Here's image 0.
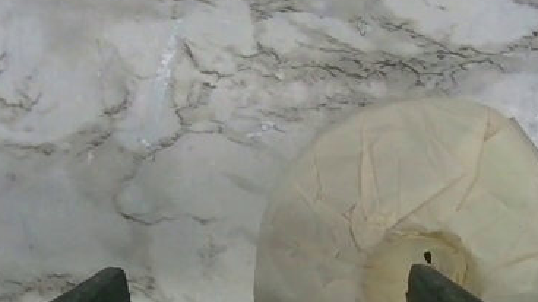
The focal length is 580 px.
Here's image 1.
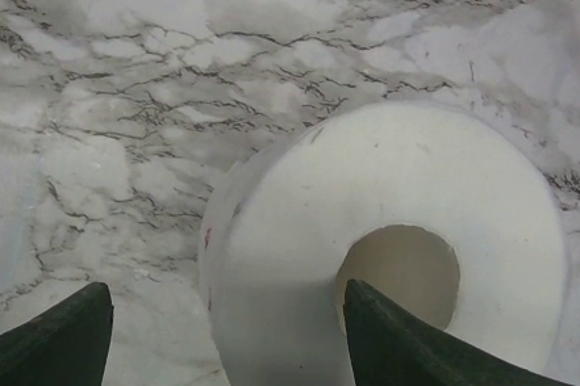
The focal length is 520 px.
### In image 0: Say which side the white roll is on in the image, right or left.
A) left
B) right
B

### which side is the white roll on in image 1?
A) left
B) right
B

